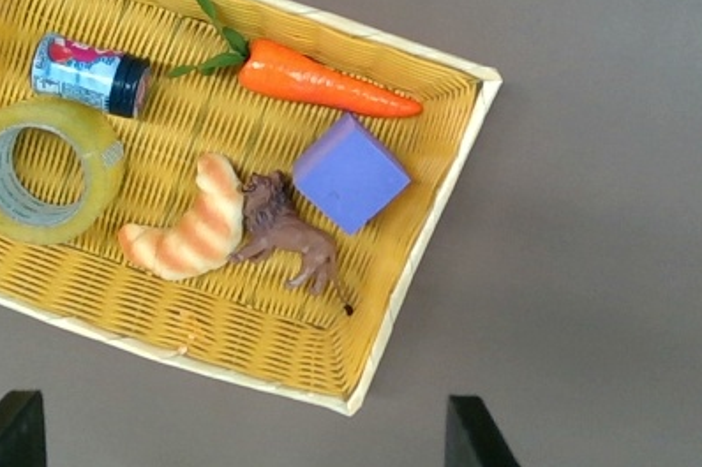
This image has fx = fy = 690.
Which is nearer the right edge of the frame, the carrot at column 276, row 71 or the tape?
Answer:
the carrot
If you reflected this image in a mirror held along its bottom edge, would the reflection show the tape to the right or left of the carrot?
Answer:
left
